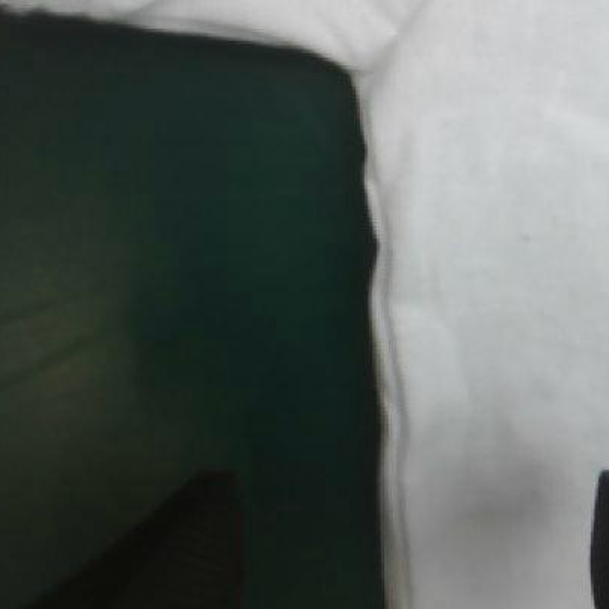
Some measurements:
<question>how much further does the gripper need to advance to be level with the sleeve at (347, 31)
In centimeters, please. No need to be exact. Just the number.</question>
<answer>3</answer>
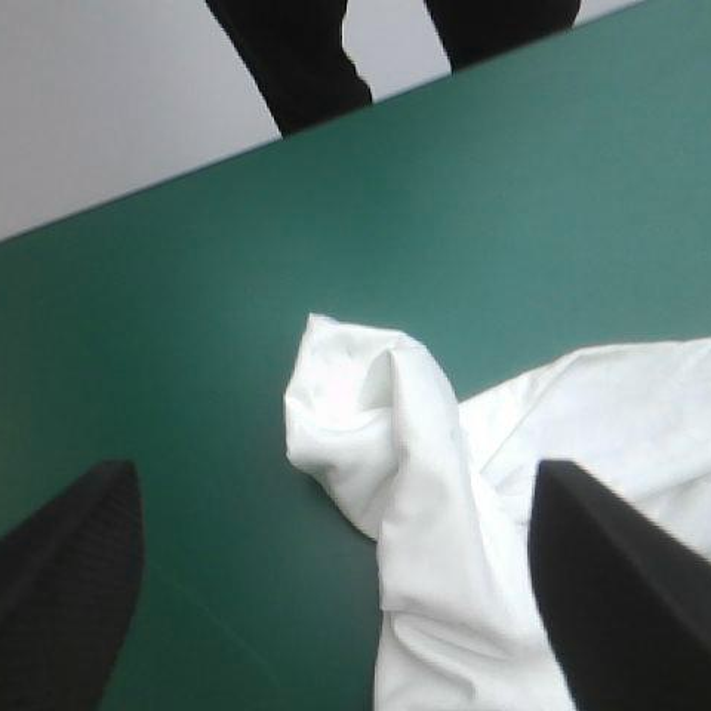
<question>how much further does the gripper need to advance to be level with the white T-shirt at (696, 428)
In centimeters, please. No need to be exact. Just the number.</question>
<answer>24</answer>
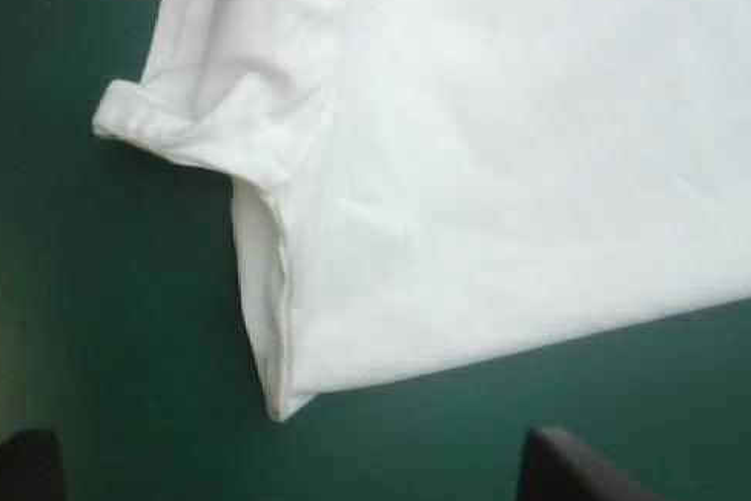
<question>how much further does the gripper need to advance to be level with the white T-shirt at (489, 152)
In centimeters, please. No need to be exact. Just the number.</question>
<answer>15</answer>
